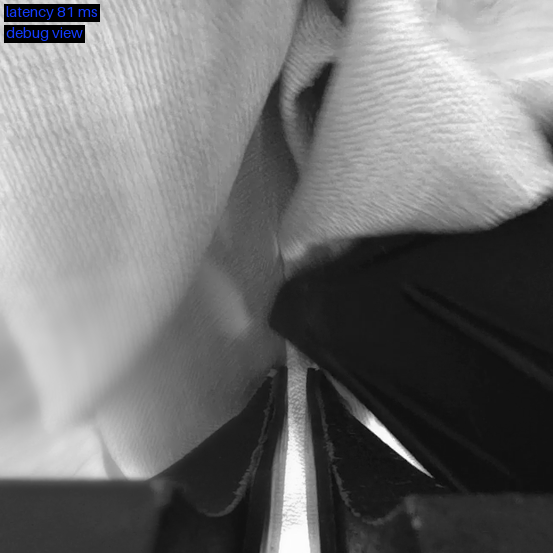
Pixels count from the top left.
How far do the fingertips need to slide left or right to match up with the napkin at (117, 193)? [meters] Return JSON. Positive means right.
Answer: {"right_m": -0.029}
